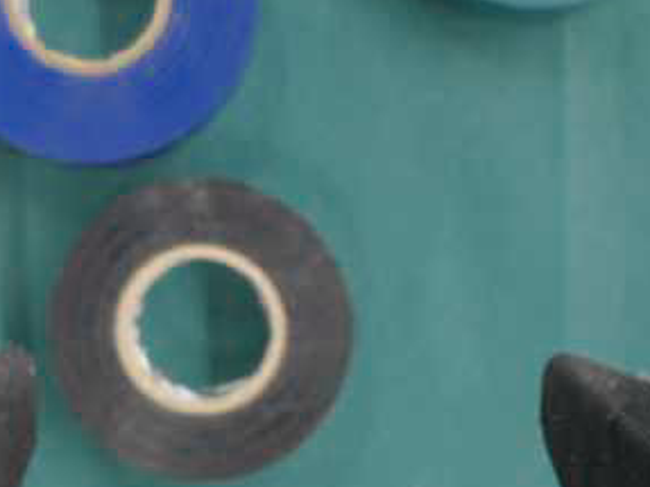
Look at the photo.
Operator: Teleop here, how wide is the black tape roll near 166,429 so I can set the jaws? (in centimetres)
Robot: 6.5 centimetres
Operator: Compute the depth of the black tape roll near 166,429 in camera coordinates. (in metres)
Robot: 0.314 metres
